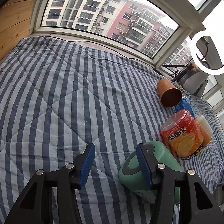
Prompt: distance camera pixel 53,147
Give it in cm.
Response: Roughly 12.0 centimetres.

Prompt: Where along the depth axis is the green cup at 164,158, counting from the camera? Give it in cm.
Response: Roughly 9.8 centimetres from the viewpoint.

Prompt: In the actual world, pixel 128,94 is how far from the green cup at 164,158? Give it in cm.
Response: I get 18.2 centimetres.

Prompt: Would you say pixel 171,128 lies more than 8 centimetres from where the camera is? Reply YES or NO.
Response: YES

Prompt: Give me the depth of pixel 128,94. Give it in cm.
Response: Roughly 25.3 centimetres from the viewpoint.

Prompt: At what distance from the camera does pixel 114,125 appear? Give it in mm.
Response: 185 millimetres.

